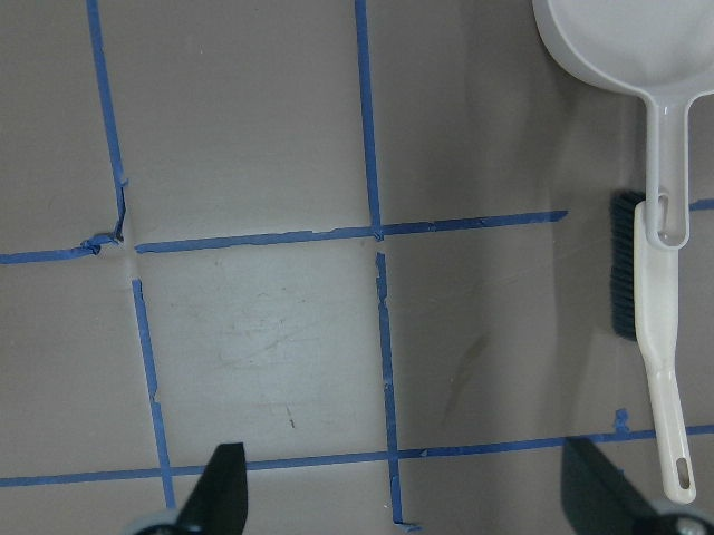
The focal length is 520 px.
Determine the left-right offset of the handle at x=667, y=136 from the fingertips. I need it in millimetres. Tell me briefly.

About 236 mm right, I think.

Along the gripper's forward direction, how far do the fingertips have left to the handle at x=667, y=136? I need it in millimetres. Tell me briefly.

Approx. 279 mm.

How far is the handle at x=667, y=136 from the tool's pointing line, up or down, in the wrist camera image? I need it in millimetres. Tell me briefly.

A correction of 135 mm up.

